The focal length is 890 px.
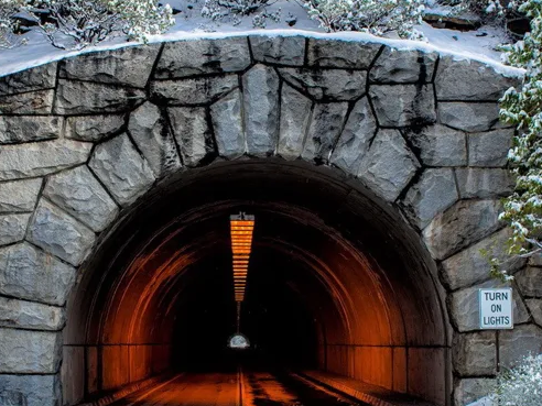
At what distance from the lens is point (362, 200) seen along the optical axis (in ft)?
63.1

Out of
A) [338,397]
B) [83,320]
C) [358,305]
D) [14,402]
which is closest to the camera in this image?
[14,402]

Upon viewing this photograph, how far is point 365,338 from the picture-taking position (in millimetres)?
30738

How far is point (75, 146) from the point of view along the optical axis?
55.2 feet

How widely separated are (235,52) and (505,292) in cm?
674

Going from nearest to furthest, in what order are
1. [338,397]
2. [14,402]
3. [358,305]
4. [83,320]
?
[14,402] → [83,320] → [338,397] → [358,305]

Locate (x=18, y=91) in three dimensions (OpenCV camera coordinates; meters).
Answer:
(-4.90, -2.15, 16.91)

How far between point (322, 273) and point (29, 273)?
1862 cm

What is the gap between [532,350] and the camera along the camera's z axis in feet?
55.4

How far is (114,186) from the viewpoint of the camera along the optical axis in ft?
55.0

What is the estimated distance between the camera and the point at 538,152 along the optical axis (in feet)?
50.7

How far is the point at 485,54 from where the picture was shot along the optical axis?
66.6ft

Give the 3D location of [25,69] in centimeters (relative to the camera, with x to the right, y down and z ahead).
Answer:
(-476, -258, 1696)

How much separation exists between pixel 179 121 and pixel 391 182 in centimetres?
420

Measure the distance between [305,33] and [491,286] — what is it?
594 centimetres

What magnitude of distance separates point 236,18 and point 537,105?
9.13m

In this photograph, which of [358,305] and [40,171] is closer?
[40,171]

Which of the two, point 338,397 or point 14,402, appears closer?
point 14,402

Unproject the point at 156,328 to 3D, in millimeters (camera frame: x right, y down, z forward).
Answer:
(-5090, 5583, 39094)

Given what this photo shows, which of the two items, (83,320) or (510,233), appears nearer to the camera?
(510,233)

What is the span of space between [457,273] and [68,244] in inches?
290

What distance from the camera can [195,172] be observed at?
18.1 m

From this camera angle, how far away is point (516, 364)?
1680cm
